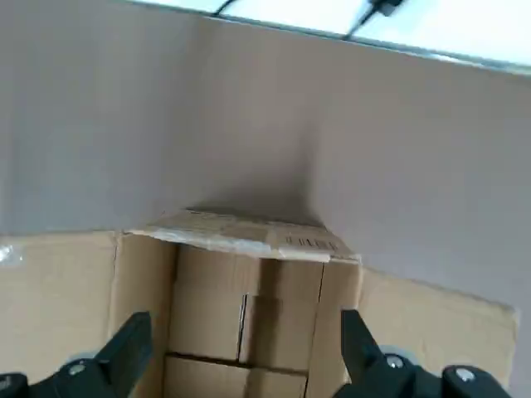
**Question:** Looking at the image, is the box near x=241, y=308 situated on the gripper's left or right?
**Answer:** left

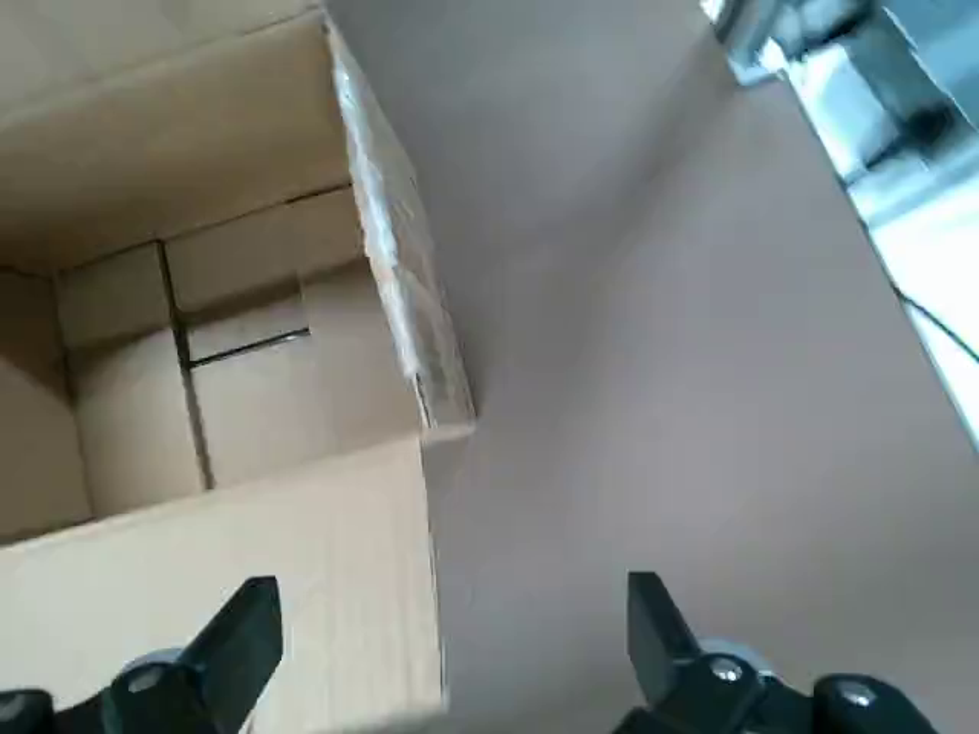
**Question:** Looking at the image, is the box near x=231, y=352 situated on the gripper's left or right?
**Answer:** left

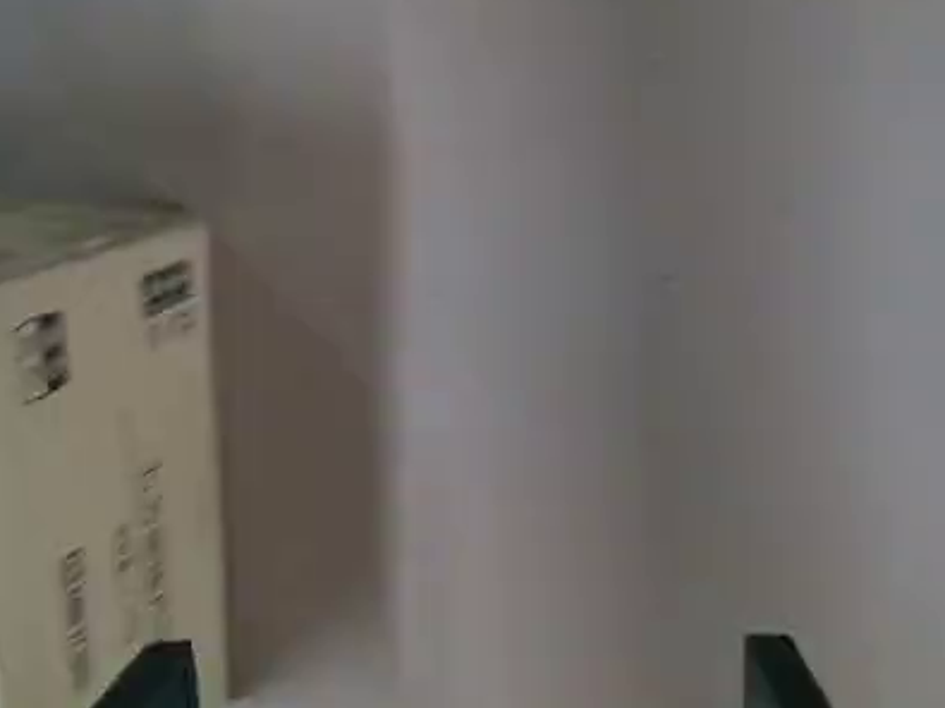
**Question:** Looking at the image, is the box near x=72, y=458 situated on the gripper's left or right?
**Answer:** left

